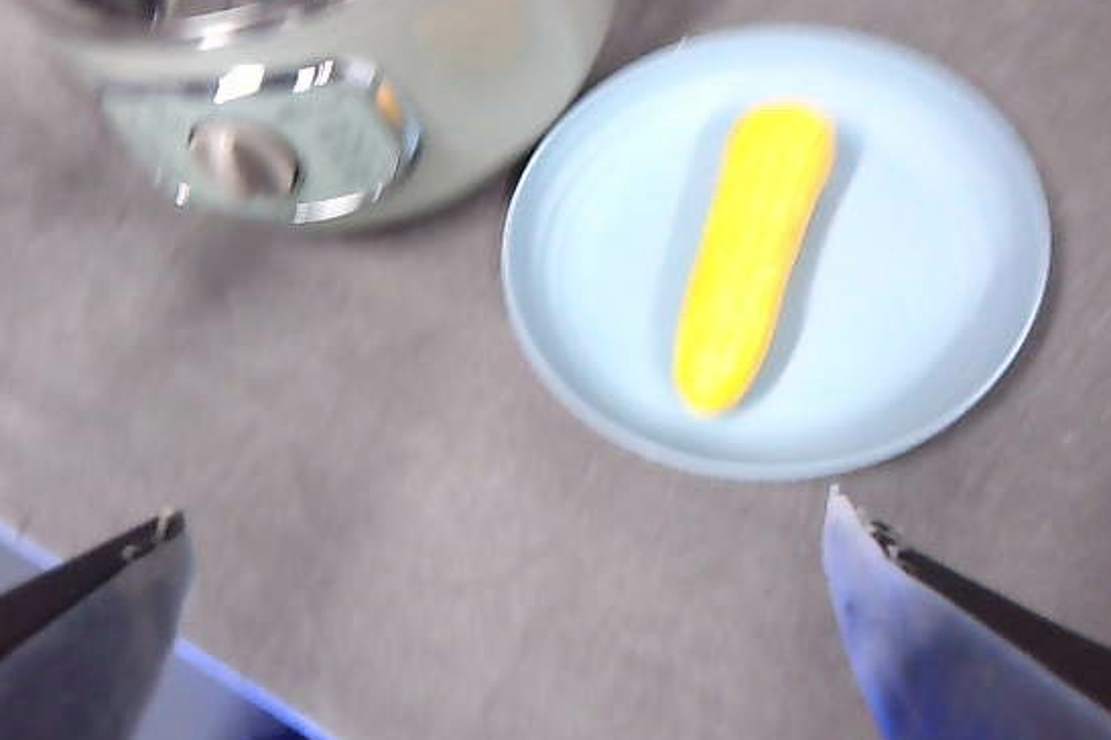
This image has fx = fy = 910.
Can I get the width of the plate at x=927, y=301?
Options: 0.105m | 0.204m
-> 0.204m
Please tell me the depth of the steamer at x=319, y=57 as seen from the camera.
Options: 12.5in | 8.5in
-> 12.5in
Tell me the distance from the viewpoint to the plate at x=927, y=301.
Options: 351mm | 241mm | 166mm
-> 351mm
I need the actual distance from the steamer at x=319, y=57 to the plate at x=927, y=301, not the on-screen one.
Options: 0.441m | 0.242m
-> 0.242m
